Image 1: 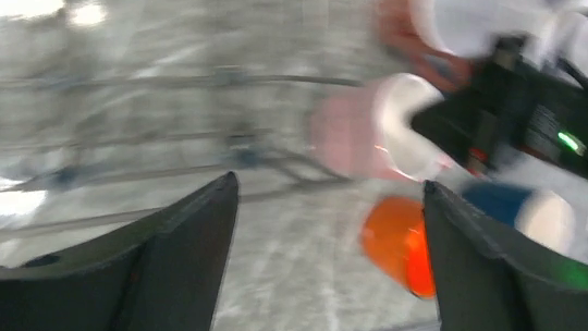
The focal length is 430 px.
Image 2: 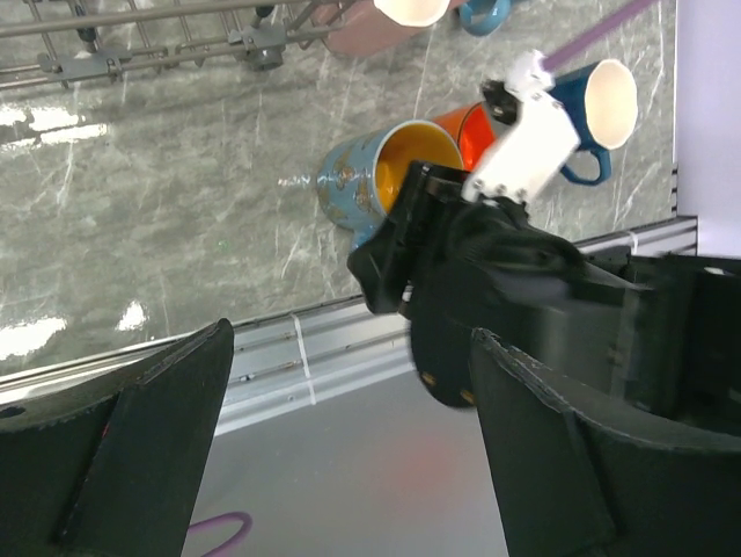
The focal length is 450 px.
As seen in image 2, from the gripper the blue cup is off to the right.
